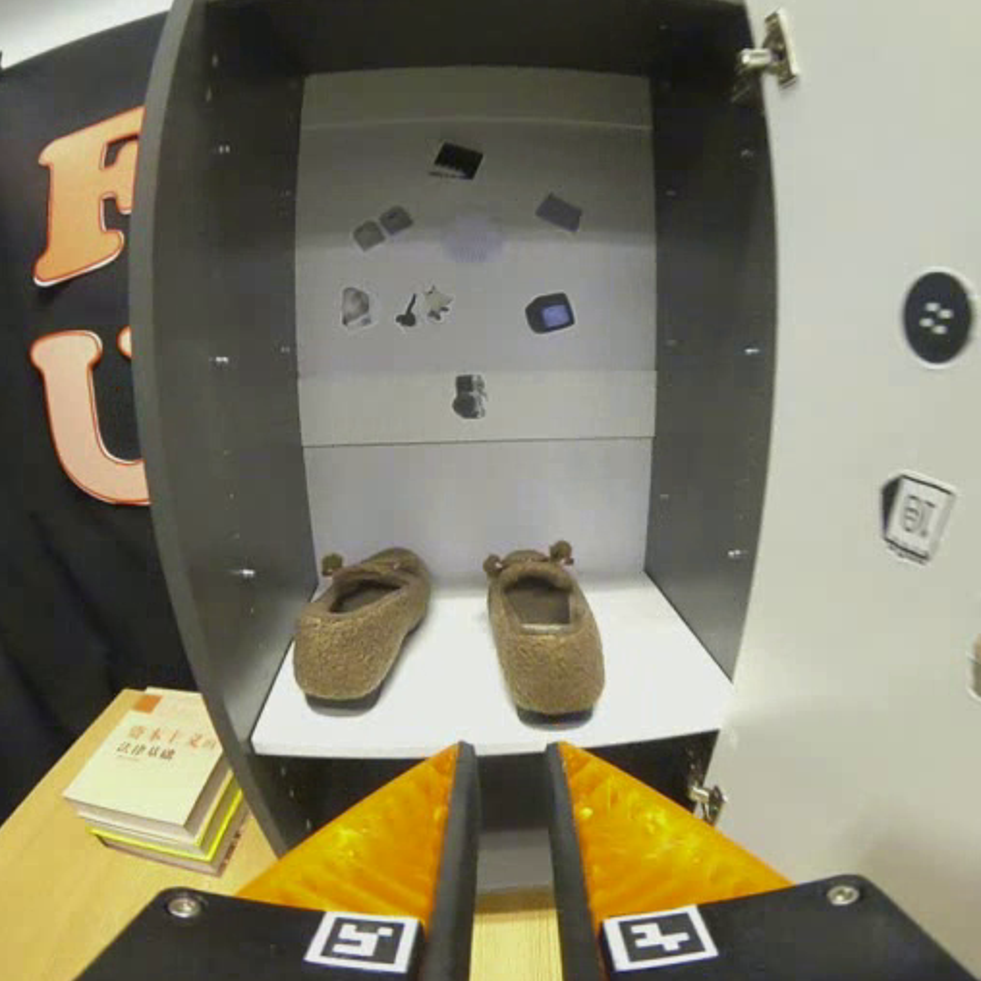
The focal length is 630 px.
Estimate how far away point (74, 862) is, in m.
0.463
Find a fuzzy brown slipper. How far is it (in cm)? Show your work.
Location: (559, 669)
Opposite edges: (494, 645), (596, 621)
Span in the image = sqrt((596 - 494)**2 + (645 - 621)**2) = 105 px
True span ~ 7.0 cm
Depth = focal length * true span / span in the image = 630 * 7.0 / 105 = 42.0 cm
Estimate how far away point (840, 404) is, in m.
0.259
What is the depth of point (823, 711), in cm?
27.1
